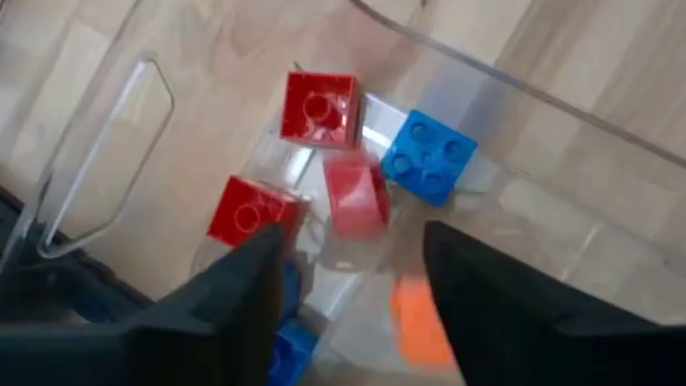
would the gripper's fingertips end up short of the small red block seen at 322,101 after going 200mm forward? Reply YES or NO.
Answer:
NO
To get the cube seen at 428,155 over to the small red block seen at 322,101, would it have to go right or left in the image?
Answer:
Left
